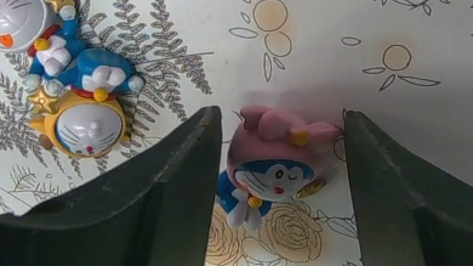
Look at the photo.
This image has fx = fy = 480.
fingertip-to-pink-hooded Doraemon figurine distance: 1.6 centimetres.
